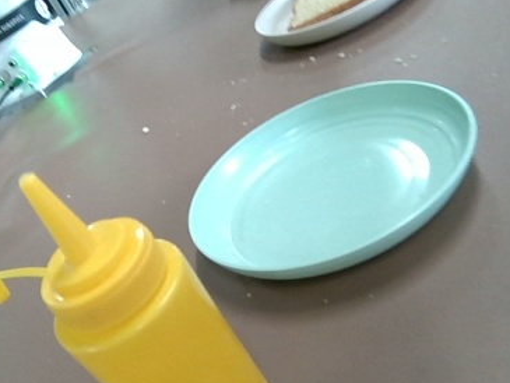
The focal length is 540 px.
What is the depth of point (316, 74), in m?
0.54
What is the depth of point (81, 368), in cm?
38.3
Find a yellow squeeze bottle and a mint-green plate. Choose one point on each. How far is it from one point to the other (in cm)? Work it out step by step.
Yellow squeeze bottle: pixel (159, 350), depth ≈ 16.4 cm
Mint-green plate: pixel (343, 175), depth ≈ 38.7 cm
Gap across the image ≈ 14.9 cm
Depth gap = 38.7 − 16.4 = 22.3 cm
Distance = √(gap across the image² + depth gap²) = √(14.9² + 22.3²) = 26.8 cm
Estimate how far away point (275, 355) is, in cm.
30.4
